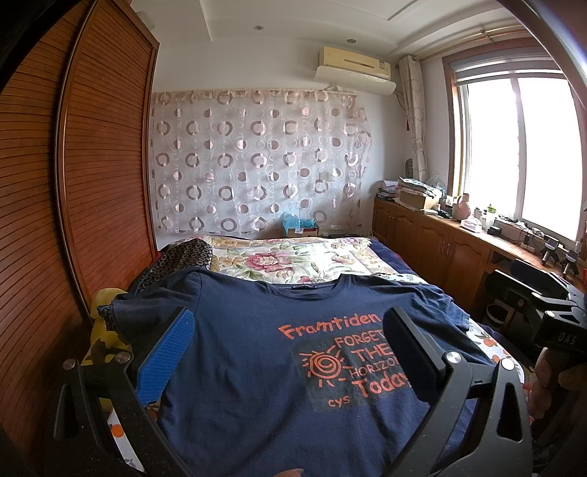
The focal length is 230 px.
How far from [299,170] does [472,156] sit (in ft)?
5.468

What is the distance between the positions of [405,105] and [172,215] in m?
2.660

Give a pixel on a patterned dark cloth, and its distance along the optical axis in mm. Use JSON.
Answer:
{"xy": [183, 257], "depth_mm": 476}

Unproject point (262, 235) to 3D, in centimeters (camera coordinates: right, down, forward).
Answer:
(-24.6, -12.2, 222.0)

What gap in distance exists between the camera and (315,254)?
53.03 inches

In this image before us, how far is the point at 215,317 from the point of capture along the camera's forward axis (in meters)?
0.345

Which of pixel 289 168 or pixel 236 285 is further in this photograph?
pixel 289 168

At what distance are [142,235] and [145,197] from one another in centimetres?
21.5

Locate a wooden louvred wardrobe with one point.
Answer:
(92, 184)

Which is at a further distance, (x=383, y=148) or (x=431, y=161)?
(x=383, y=148)

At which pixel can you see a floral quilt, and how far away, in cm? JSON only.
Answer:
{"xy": [294, 257], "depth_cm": 130.7}

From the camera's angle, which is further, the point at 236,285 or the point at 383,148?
the point at 383,148

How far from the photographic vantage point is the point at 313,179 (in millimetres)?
2115

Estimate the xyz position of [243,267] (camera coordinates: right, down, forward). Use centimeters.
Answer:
(-22.7, 10.2, 116.1)

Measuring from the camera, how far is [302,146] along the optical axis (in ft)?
6.526

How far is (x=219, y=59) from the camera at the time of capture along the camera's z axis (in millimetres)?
1569

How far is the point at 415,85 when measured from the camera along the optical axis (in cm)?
154.0

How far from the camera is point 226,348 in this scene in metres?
0.310

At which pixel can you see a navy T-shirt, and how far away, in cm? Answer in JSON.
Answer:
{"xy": [239, 338], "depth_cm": 33.5}

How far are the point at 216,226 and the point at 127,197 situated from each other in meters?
1.246

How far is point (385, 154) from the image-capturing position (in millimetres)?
2114
